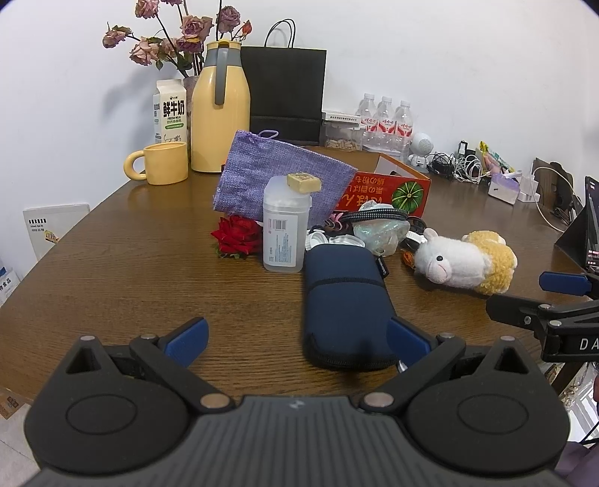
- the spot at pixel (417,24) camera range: 640 millimeters
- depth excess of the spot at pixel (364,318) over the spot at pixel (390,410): 134 millimeters
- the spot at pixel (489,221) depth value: 490 millimeters
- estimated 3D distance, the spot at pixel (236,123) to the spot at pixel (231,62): 146 millimeters
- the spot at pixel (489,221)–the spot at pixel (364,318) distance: 480 millimeters
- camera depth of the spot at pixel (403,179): 400 millimeters
